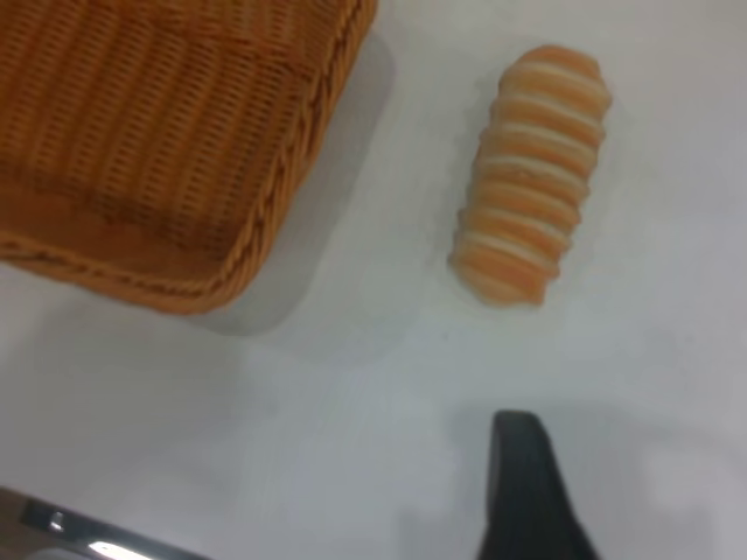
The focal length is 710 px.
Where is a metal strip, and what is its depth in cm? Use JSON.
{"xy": [69, 530], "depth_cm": 39.1}
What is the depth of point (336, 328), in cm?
40.3
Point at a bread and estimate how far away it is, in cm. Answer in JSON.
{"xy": [530, 175], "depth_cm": 37.1}
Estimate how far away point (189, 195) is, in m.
0.417
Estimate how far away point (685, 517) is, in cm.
37.2
